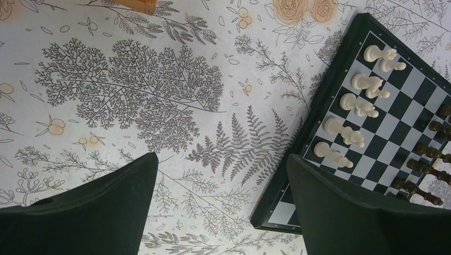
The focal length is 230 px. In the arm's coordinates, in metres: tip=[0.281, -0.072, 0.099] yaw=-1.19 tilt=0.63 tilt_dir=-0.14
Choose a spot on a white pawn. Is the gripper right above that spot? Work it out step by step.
White pawn: pixel (322, 150)
Going straight down, the gripper lands at: (193, 120)
Gap right in the picture ~ 0.150 m
Gap up in the picture ~ -0.045 m
Picture right, in the arm's axes = (cos(yaw), sin(yaw)) = (cos(-1.19), sin(-1.19)) = (0.372, -0.928)
Picture up, in the arm's axes = (-sin(yaw), cos(yaw)) = (0.928, 0.372)
Move = gap right * picture right + gap up * picture up = 0.150 * (0.372, -0.928) + (-0.045) * (0.928, 0.372) = (0.014, -0.156) m
New position = tip + move = (0.281, -0.072) + (0.014, -0.156) = (0.295, -0.228) m
Length of the move = sqrt(0.014**2 + (-0.156)**2) = 0.157 m
Lined up (within 0.02 m)? 0.157 >= 0.02, so no
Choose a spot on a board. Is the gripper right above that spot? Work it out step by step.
Board: pixel (393, 132)
Going straight down, the gripper lands at: (193, 120)
Gap right in the picture ~ 0.277 m
Gap up in the picture ~ -0.039 m
Picture right, in the arm's axes = (cos(yaw), sin(yaw)) = (cos(-1.19), sin(-1.19)) = (0.372, -0.928)
Picture up, in the arm's axes = (-sin(yaw), cos(yaw)) = (0.928, 0.372)
Move = gap right * picture right + gap up * picture up = 0.277 * (0.372, -0.928) + (-0.039) * (0.928, 0.372) = (0.067, -0.272) m
New position = tip + move = (0.281, -0.072) + (0.067, -0.272) = (0.348, -0.344) m
Length of the move = sqrt(0.067**2 + (-0.272)**2) = 0.280 m
Lined up (within 0.02 m)? 0.280 >= 0.02, so no
